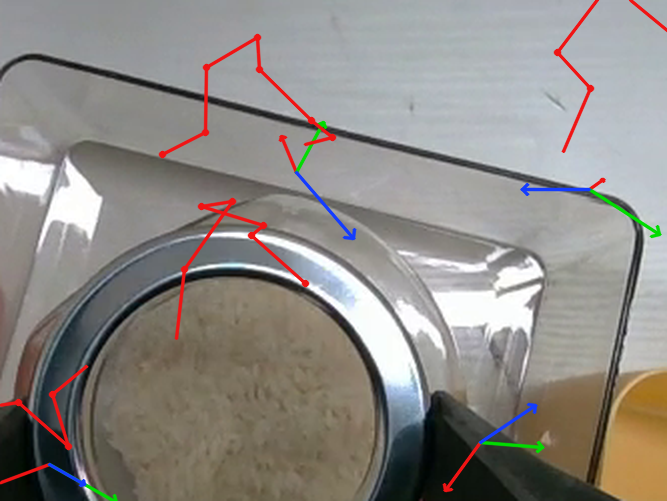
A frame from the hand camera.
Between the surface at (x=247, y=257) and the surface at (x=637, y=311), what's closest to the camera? surface at (x=247, y=257)
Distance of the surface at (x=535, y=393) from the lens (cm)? 24.0
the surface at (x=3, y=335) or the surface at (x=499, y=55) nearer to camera surface at (x=3, y=335)
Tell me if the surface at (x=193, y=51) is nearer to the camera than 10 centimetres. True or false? False
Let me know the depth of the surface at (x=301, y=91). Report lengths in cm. 25.6
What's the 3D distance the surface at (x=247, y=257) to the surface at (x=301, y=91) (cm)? 13.5
